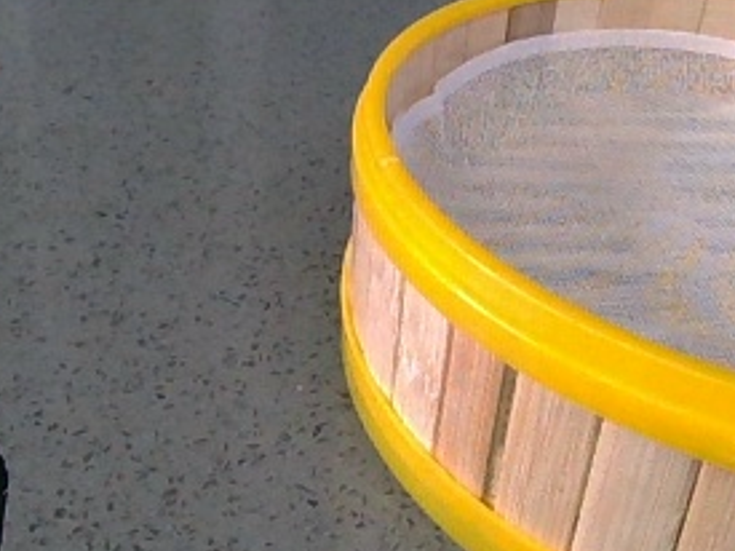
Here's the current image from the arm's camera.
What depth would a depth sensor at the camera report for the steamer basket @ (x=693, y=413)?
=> 17.7 centimetres
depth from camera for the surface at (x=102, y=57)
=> 43.2 centimetres
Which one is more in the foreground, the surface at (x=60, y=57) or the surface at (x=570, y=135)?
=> The surface at (x=570, y=135)
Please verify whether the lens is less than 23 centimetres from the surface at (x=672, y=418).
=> Yes
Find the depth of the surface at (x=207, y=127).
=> 38.7 centimetres
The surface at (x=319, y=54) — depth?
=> 44.7 centimetres
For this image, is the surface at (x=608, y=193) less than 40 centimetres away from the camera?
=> Yes
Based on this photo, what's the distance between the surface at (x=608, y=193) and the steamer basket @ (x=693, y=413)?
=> 13.6 centimetres
